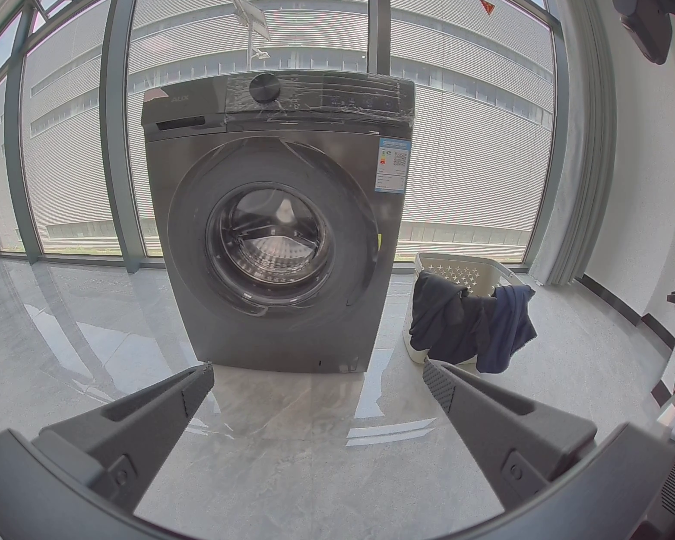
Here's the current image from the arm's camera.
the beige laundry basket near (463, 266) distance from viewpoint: 869 mm.
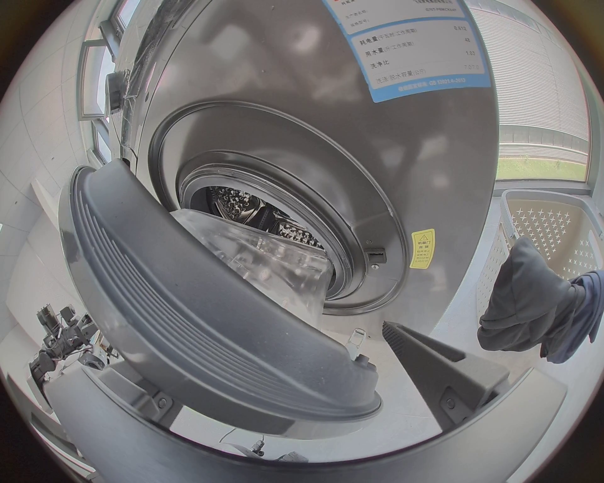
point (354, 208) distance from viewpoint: 129 mm.
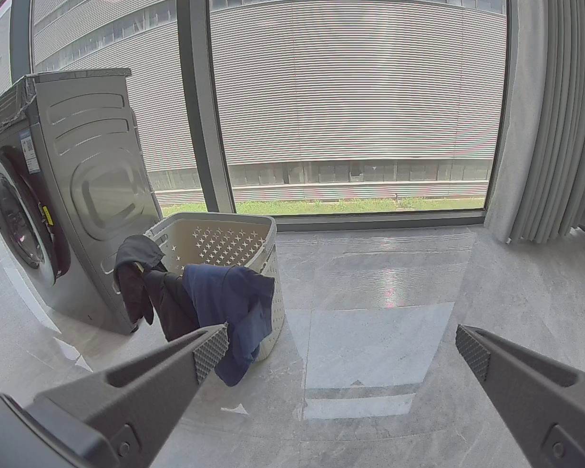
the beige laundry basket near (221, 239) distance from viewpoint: 792 mm.
